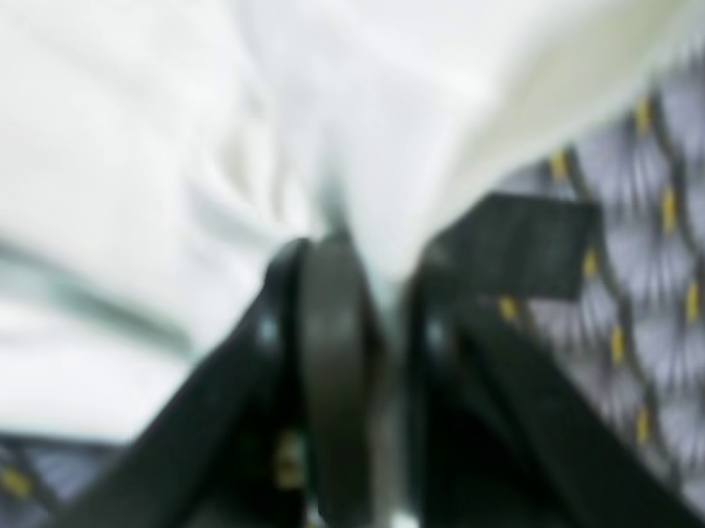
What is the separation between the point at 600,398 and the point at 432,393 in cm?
13.4

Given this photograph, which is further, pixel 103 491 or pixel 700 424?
pixel 700 424

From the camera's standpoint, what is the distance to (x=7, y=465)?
16.9cm

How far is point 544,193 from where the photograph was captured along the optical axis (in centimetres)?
18.8

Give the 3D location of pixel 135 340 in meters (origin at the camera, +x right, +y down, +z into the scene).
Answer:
(-0.048, 0.017, 0.161)

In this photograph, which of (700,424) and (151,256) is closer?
(151,256)

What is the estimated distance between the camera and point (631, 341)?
20.5cm

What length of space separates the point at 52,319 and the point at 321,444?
0.089 m

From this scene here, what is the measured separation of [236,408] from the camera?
0.081 metres

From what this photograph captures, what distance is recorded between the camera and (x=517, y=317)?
7.64 inches

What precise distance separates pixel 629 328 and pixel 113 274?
141 millimetres

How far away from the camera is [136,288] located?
15.7 centimetres

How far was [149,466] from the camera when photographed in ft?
0.238

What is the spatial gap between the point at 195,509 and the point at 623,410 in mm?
174

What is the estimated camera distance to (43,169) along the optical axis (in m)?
0.151

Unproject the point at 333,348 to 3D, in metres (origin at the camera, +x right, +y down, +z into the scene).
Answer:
(-0.002, 0.011, 0.092)

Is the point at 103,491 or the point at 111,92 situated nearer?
the point at 103,491

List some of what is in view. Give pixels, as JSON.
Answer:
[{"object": "white cloth", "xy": [460, 39]}]
